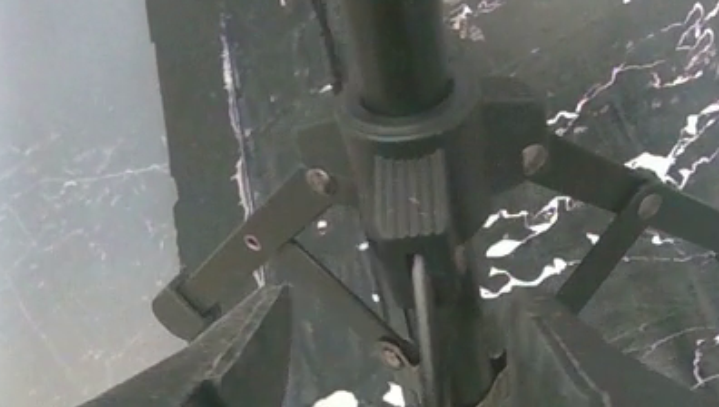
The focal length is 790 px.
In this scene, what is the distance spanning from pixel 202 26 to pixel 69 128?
0.128 metres

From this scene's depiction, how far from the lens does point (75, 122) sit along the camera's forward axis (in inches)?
21.78

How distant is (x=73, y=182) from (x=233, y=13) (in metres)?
0.158

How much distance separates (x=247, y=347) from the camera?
0.110 meters

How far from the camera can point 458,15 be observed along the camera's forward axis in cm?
38.7

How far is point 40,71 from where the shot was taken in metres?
0.597

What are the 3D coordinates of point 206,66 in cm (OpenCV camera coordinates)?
(-9.3, -8.4, 48.8)

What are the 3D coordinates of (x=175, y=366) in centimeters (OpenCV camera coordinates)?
(-2.3, 2.1, 10.2)

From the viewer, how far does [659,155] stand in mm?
310

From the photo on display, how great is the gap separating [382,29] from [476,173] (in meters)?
0.033

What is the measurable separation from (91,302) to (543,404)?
16.78 inches

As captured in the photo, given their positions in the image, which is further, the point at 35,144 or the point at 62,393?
the point at 35,144

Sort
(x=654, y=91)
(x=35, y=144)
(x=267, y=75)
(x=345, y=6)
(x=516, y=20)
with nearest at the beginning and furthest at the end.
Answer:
(x=345, y=6) < (x=654, y=91) < (x=516, y=20) < (x=267, y=75) < (x=35, y=144)

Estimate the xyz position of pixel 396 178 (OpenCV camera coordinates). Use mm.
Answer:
(6, -4, 123)

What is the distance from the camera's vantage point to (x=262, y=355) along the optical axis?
0.119 meters

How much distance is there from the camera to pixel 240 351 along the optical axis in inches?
4.20

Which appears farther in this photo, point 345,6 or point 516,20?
point 516,20

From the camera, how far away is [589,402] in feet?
0.280

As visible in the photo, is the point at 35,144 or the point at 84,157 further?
the point at 35,144

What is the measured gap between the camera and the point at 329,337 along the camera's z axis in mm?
379

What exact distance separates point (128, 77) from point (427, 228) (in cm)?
44.8

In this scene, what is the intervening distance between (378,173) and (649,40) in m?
0.244

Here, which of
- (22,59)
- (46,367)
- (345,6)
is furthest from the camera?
(22,59)
